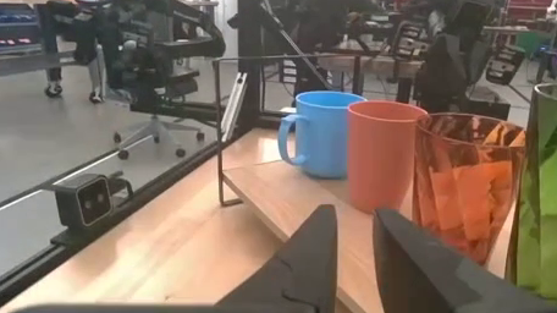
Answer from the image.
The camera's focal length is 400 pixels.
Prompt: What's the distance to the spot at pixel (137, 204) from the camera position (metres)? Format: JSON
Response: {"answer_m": 0.501}

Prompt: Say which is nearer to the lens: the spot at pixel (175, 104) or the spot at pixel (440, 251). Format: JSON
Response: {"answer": "spot at pixel (440, 251)"}

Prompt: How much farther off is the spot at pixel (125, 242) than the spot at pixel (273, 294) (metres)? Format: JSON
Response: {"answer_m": 0.369}

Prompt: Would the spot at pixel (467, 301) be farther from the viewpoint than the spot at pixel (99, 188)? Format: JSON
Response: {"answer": false}

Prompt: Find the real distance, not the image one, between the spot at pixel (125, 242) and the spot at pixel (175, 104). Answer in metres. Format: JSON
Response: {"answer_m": 0.530}

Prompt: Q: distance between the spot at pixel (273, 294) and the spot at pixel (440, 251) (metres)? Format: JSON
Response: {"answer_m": 0.037}

